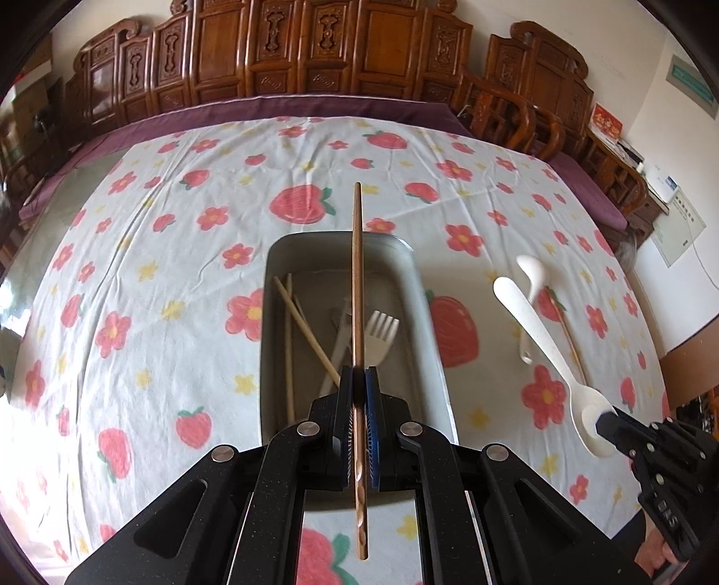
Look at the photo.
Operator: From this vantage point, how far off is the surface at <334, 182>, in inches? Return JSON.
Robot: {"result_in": 13.9}
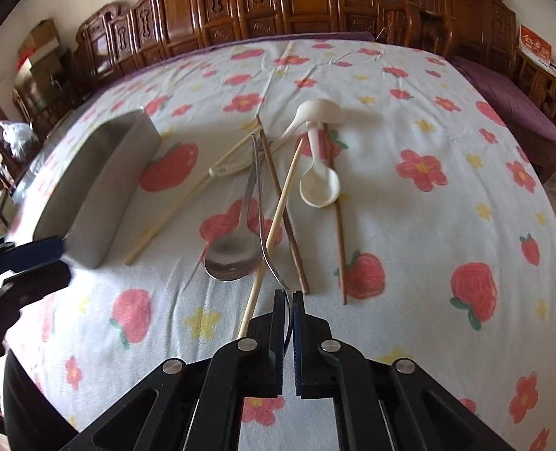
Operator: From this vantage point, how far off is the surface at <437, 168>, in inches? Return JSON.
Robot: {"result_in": 7.7}
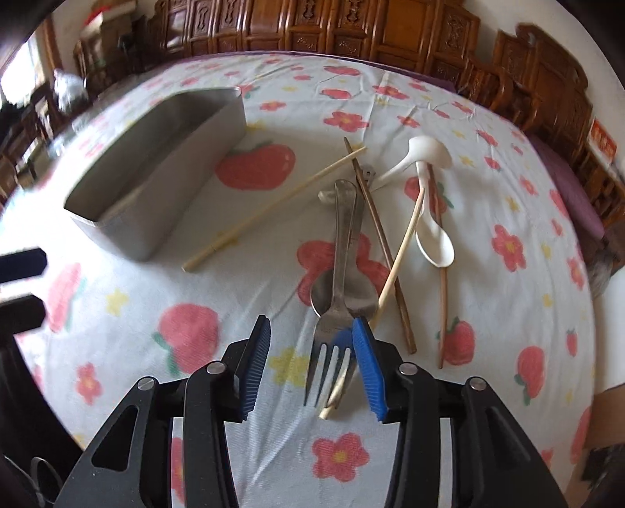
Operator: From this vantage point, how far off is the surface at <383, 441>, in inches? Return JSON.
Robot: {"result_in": 4.4}
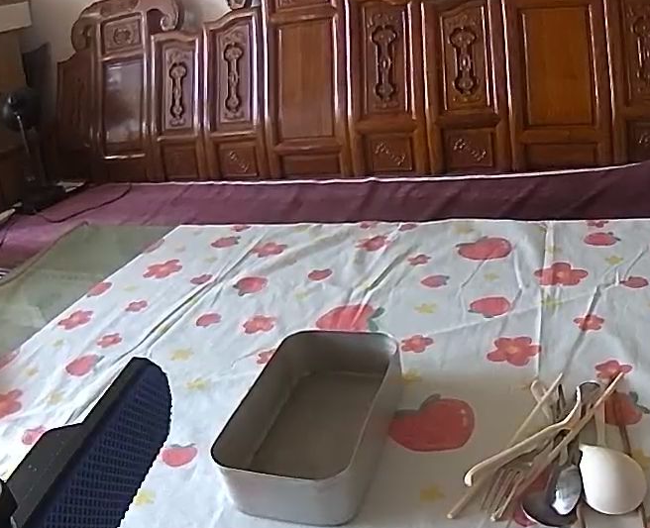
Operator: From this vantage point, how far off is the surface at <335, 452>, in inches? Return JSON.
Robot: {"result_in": 20.9}
